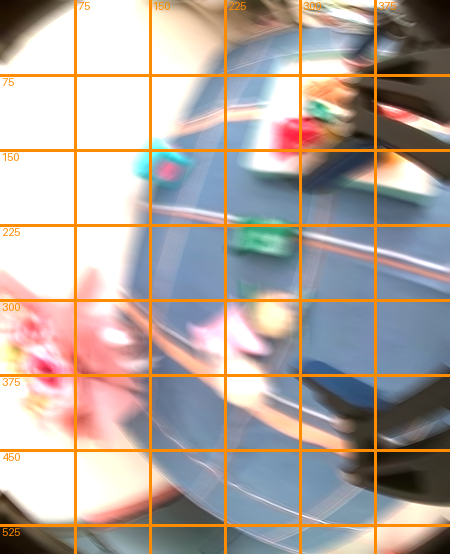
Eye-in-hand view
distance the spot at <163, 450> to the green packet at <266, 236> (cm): 52
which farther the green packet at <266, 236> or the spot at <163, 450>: spot at <163, 450>
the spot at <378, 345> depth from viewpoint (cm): 18
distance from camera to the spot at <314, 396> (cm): 21
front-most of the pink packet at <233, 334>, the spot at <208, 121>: pink packet at <233, 334>
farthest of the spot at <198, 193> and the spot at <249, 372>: spot at <198, 193>
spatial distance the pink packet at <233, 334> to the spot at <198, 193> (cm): 24
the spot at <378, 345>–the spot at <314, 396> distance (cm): 9
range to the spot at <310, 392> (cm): 21
